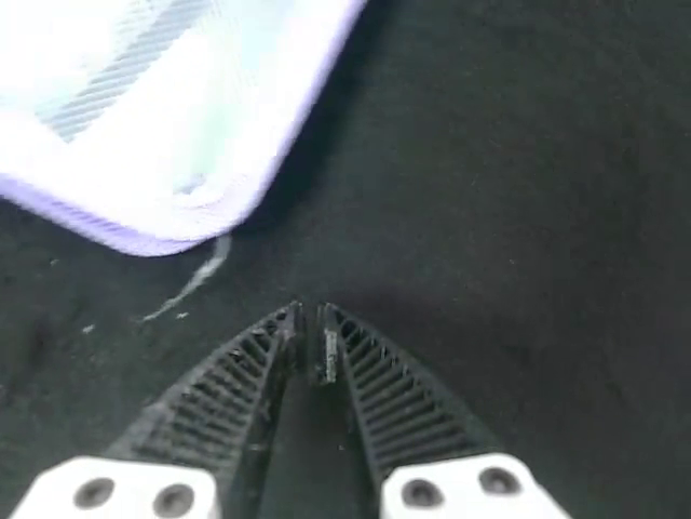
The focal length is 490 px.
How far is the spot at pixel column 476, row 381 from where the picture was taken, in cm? 15.1 centimetres.
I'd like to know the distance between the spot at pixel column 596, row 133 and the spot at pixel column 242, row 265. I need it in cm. 12.6 centimetres.
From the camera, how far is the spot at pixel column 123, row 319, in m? 0.138 metres.
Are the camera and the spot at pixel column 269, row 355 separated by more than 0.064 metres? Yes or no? Yes.
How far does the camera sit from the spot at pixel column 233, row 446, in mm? 86 millimetres.
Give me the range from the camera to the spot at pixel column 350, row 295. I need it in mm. 148 millimetres.
